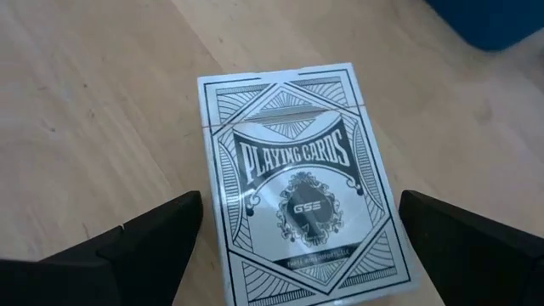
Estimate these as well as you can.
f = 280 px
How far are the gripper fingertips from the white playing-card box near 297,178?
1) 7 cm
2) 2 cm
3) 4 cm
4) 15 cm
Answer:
2)
